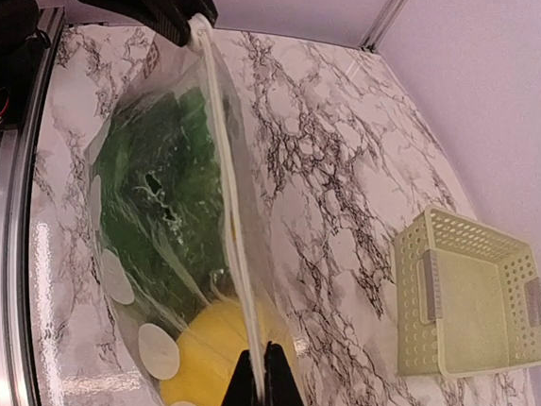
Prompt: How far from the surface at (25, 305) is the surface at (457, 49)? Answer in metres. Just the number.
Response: 0.822

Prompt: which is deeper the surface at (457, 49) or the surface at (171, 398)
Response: surface at (457, 49)

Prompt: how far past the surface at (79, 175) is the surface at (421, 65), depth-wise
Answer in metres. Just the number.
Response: 0.321

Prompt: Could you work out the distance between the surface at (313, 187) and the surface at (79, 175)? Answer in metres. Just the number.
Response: 0.295

